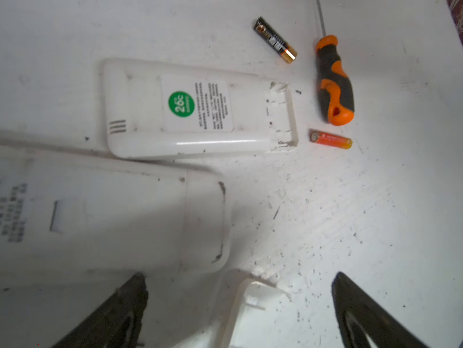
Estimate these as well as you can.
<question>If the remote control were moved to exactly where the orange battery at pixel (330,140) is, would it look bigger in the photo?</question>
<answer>No.</answer>
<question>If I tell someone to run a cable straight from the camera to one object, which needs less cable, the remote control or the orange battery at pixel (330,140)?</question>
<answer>The remote control.</answer>
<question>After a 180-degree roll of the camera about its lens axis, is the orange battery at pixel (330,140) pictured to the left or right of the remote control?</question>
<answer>Left.</answer>
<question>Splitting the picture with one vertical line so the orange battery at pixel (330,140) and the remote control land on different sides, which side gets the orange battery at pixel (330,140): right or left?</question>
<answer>Right.</answer>
